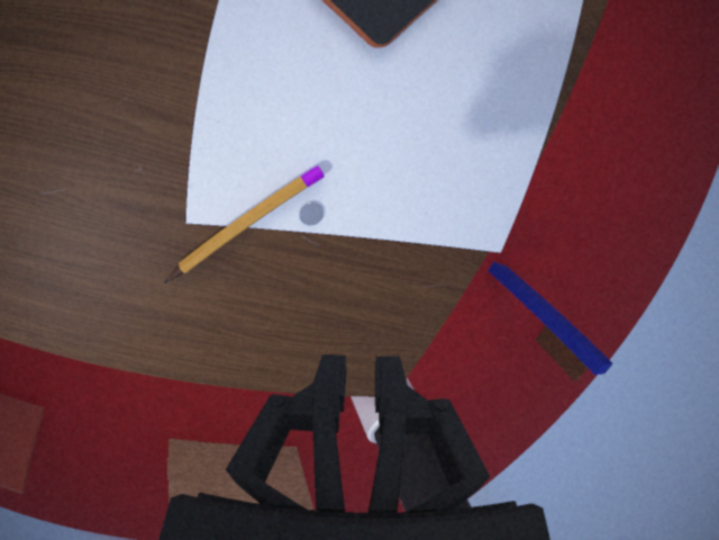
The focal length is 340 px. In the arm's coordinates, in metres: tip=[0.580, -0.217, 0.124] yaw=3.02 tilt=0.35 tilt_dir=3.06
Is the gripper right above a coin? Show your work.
Coin: pixel (311, 213)
Spot straight below the gripper: (296, 215)
Gap right in the image ≈ 0.012 m
Gap up in the image ≈ 0.001 m
Image right, in the arm's axes = (cos(yaw), sin(yaw)) = (cos(3.02), sin(3.02)) = (-0.993, 0.121)
Image up, in the arm's axes = (-sin(yaw), cos(yaw)) = (-0.121, -0.993)
Move = gap right × image right + gap up × image up = 0.012 × (-0.993, 0.121) + 0.001 × (-0.121, -0.993) = (-0.012, 0.000) m
New position = tip + move = (0.580, -0.217) + (-0.012, 0.000) = (0.568, -0.217) m
Distance to move = √((-0.012)² + 0.000²) = 0.012 m
Lined up (within 0.02 m)? 0.012 < 0.02, so yes
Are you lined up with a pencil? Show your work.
Pencil: pixel (247, 221)
Spot straight below the gripper: (296, 215)
Gap right in the image ≈ -0.037 m
Gap up in the image ≈ 0.006 m
Image right, in the arm's axes = (cos(yaw), sin(yaw)) = (cos(3.02), sin(3.02)) = (-0.993, 0.121)
Image up, in the arm's axes = (-sin(yaw), cos(yaw)) = (-0.121, -0.993)
Move = gap right × image right + gap up × image up = -0.037 × (-0.993, 0.121) + 0.006 × (-0.121, -0.993) = (0.036, -0.010) m
New position = tip + move = (0.580, -0.217) + (0.036, -0.010) = (0.616, -0.227) m
Distance to move = √(0.036² + (-0.010)²) = 0.037 m
Lined up (within 0.02 m)? 0.037 ≥ 0.02, so no
